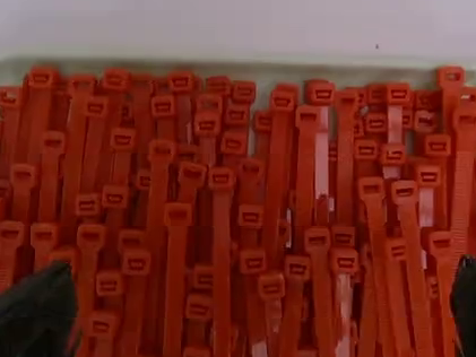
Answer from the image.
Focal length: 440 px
What is the remaining forward travel for the fingers to reach the tray seen at (265, 63)?

9.3 centimeters

Identify whether the end effector should move up or down in the wrist image to point at the tray seen at (265, 63).

up

